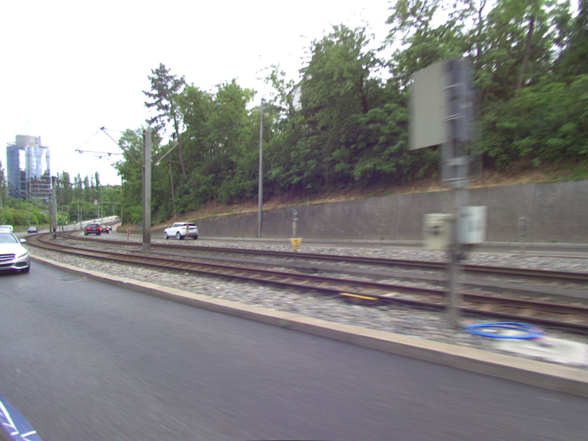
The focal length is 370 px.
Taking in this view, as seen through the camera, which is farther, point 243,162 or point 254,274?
point 243,162

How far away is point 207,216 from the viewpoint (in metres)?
38.6

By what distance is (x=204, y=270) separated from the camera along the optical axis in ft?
35.9

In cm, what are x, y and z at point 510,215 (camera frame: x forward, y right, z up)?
(1932, 1131, 23)

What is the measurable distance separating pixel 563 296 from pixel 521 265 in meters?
3.30

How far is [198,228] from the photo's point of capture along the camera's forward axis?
33.9 m

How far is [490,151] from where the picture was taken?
20.9 meters

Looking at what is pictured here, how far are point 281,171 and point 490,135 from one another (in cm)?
1729

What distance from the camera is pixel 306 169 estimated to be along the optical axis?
100 feet

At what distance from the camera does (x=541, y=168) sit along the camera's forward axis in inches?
784

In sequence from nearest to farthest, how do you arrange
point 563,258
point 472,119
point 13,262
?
point 472,119
point 563,258
point 13,262

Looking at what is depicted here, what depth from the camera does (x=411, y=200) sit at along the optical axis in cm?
2294

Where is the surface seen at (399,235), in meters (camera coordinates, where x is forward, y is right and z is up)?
(23.32, 6.67, -0.94)

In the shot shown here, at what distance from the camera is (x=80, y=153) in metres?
17.6

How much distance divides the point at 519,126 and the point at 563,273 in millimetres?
15467

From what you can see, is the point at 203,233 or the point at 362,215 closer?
the point at 362,215

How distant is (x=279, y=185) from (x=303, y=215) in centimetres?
634

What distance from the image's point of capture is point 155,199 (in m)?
54.0

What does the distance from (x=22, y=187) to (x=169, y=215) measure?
16100mm

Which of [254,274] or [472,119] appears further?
[254,274]

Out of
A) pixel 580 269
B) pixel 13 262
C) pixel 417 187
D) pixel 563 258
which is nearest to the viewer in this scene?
pixel 580 269

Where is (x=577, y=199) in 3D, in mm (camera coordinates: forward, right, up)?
(17547, 13440, 981)

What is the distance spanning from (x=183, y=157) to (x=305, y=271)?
40.7 m
